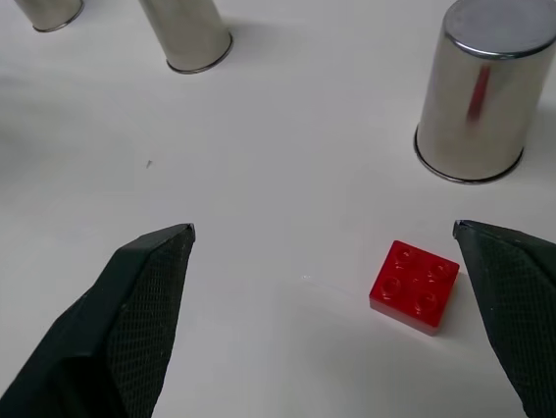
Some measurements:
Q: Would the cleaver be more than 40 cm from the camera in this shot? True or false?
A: Not found.
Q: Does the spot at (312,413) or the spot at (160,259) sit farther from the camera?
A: spot at (312,413)
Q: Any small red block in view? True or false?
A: True.
